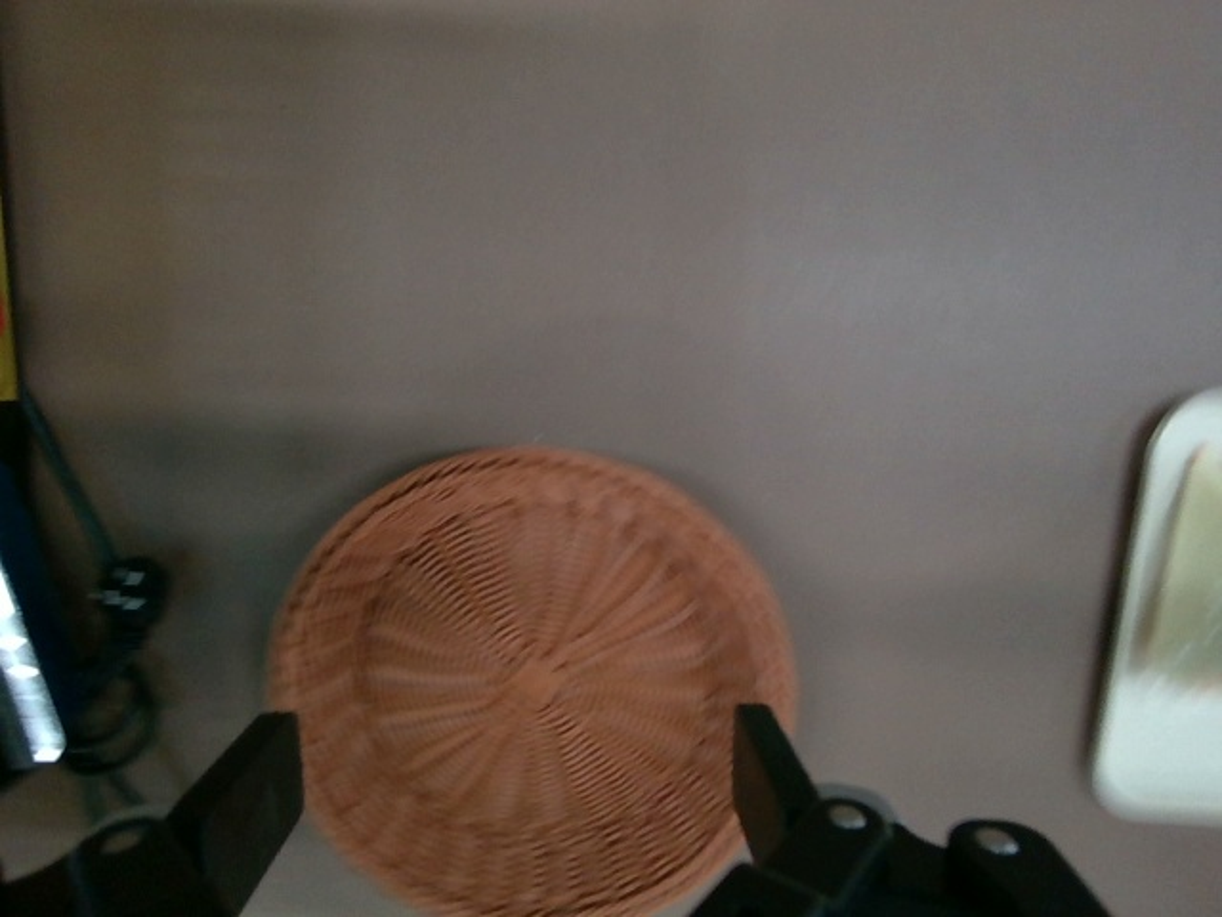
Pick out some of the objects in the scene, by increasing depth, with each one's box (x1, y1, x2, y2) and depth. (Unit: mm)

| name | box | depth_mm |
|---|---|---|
| round wicker basket | [271, 449, 796, 917] | 455 |
| white plastic tray | [1092, 388, 1222, 823] | 469 |
| black power cable | [21, 390, 168, 821] | 475 |

